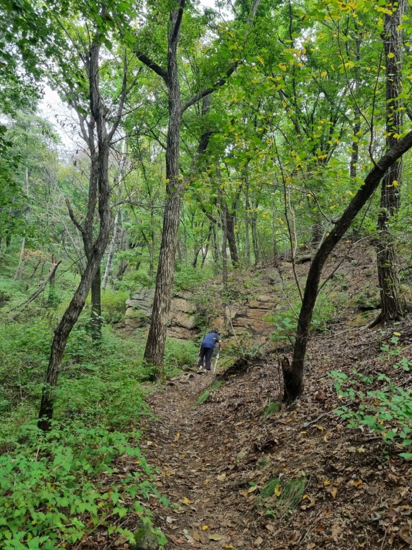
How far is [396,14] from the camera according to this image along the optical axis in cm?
536

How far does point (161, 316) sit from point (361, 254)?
845 cm

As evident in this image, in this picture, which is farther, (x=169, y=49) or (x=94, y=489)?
(x=169, y=49)

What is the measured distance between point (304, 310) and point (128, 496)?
3014 millimetres

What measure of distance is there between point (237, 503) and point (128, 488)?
4.77 feet

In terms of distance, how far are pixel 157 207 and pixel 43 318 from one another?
6661mm

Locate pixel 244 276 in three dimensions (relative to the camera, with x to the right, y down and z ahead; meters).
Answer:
(1.91, 0.08, 15.74)

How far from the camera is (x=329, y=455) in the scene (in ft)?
11.2

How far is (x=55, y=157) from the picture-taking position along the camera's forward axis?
78.9 feet

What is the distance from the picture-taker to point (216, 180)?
540 centimetres

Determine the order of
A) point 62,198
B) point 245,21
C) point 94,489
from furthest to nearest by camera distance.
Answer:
point 62,198
point 245,21
point 94,489

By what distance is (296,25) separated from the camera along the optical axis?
14659 millimetres

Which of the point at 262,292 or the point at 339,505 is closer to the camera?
the point at 339,505

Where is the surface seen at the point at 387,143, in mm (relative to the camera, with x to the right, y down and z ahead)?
(3480, -2512, 6086)

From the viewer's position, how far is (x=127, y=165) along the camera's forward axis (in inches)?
766

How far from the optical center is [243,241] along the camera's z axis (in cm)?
2727

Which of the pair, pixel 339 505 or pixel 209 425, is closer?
pixel 339 505

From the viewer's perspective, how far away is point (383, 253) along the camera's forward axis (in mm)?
6191

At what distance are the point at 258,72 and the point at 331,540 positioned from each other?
551cm

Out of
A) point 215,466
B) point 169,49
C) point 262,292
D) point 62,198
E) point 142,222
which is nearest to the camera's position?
point 215,466

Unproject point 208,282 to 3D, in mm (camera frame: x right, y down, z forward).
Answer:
(146, 388, 17282)

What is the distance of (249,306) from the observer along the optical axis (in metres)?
13.4

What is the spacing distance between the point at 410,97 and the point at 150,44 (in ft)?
19.5
